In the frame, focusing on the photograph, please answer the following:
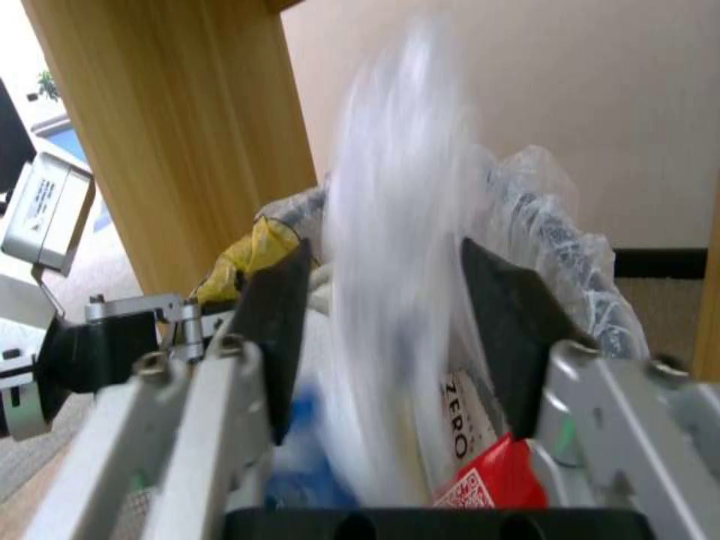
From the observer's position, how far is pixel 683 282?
78.9cm

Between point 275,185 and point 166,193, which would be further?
point 275,185

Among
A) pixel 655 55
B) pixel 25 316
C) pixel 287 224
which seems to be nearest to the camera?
pixel 25 316

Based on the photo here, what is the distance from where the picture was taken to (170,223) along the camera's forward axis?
536mm

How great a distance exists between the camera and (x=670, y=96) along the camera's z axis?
0.687m

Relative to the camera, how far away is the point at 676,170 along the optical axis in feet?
2.376

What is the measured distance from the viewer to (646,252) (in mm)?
804

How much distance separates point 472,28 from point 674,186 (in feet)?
1.594

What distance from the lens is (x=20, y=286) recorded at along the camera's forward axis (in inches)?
6.54

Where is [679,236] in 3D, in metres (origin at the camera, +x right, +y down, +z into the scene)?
(0.676, -0.052, 0.764)

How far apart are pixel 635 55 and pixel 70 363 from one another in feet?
2.978

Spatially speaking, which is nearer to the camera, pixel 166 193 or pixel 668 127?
pixel 166 193

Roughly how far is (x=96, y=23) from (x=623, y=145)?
93.0 cm

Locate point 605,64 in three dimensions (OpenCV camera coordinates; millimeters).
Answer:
(486, -306, 715)

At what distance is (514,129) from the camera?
84.6 centimetres

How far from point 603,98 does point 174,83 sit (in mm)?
802

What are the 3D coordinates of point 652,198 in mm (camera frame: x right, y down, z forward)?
(617, -113, 762)

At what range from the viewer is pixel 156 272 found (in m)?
0.520

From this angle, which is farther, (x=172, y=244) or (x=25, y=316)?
(x=172, y=244)

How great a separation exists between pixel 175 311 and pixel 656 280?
0.985 metres

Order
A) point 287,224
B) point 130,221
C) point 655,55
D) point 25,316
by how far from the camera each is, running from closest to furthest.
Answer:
point 25,316
point 287,224
point 130,221
point 655,55

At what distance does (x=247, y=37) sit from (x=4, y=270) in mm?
563

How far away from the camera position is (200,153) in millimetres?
573
